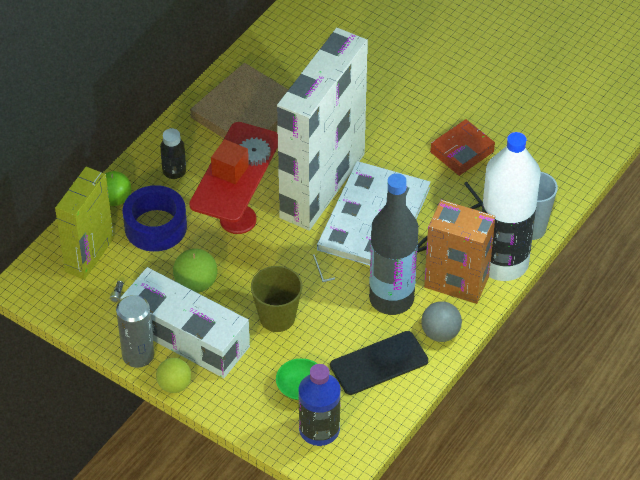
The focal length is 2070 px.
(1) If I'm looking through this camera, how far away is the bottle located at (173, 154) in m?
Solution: 3.59 meters
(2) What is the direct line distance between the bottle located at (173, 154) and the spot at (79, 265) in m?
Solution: 0.27 meters
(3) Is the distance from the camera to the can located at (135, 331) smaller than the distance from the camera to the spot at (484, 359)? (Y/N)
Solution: Y
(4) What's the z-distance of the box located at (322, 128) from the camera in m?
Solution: 3.42 meters
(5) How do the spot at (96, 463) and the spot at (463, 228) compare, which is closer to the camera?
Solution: The spot at (463, 228)
